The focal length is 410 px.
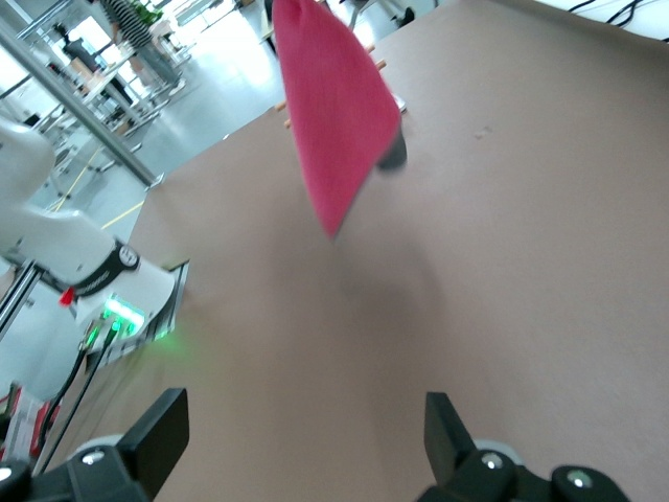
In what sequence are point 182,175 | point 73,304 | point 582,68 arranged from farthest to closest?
point 182,175 → point 73,304 → point 582,68

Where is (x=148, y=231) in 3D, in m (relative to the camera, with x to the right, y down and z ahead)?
(-0.506, -0.057, 1.084)

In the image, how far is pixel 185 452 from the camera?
535 mm

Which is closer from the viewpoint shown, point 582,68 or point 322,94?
point 322,94

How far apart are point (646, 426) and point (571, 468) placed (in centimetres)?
30.5

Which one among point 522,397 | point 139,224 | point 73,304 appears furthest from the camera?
point 139,224

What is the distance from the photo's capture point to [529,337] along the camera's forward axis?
0.412 meters

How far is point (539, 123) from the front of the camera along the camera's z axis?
0.607 meters

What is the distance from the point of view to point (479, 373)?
414mm

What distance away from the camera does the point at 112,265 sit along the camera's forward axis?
70.4cm

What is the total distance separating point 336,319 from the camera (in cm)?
55.7

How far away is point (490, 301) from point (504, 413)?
0.127 meters

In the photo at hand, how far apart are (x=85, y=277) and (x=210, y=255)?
0.230 meters

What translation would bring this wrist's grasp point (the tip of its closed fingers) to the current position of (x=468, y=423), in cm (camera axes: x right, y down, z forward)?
(13.8, 10.4, 22.4)

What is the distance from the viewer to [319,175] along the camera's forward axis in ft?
1.384

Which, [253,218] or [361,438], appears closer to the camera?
[361,438]

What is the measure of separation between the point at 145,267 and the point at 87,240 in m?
0.119

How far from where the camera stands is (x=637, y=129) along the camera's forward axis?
0.512 m

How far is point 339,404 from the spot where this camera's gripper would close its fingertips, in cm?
32.9

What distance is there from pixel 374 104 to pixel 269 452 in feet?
1.332

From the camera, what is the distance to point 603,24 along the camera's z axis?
690mm

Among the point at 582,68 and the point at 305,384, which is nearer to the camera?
the point at 305,384

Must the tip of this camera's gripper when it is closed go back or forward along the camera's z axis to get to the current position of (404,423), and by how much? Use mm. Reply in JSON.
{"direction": "forward", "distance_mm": 255}

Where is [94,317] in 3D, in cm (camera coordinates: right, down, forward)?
(-44.2, 11.8, 73.2)

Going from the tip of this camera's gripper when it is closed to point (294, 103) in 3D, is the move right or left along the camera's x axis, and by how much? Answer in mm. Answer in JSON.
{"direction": "left", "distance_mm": 33}

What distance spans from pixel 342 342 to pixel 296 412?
10.2 centimetres

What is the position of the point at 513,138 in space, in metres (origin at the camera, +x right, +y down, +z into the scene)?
(0.270, -0.175, 0.615)
